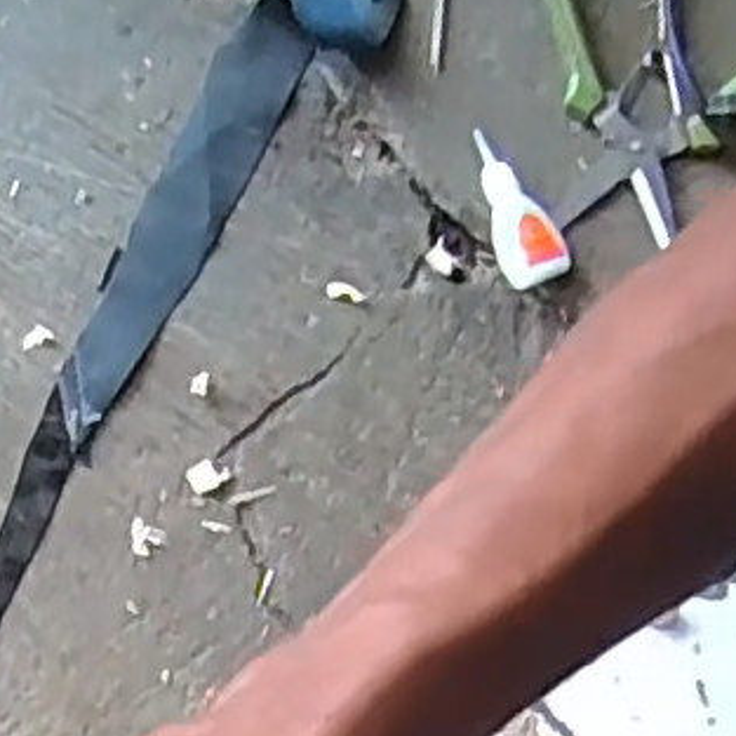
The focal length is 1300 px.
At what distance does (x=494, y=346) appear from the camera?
63.6cm

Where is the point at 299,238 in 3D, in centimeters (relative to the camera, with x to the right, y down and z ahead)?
(-3.3, -6.3, 63.7)

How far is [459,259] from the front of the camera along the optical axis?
0.651 metres

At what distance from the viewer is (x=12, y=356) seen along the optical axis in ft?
2.000

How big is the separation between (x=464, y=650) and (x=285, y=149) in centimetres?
42.0

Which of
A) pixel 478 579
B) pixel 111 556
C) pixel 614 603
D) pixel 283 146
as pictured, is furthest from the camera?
pixel 283 146

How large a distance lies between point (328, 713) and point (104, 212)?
1.375 feet

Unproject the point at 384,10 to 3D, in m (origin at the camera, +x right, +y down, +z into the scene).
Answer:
(0.008, -0.178, 0.660)

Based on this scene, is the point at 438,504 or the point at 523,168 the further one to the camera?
the point at 523,168

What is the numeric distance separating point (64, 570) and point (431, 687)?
35.6cm

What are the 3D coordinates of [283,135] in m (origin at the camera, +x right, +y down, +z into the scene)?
(-0.042, -0.116, 0.652)

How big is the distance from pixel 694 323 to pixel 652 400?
0.87 inches

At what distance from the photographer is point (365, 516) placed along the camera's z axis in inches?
24.08

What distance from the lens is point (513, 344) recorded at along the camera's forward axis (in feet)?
2.101

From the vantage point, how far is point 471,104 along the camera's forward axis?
0.668 m

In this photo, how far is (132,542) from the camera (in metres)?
0.594

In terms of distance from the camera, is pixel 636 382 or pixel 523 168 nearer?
pixel 636 382

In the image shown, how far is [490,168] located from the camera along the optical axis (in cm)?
63.4

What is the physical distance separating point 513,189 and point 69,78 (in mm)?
225

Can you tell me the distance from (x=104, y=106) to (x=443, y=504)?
0.412m

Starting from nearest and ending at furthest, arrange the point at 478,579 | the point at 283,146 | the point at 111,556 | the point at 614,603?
the point at 478,579 < the point at 614,603 < the point at 111,556 < the point at 283,146

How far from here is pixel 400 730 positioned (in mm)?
264

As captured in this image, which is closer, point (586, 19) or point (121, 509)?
point (121, 509)
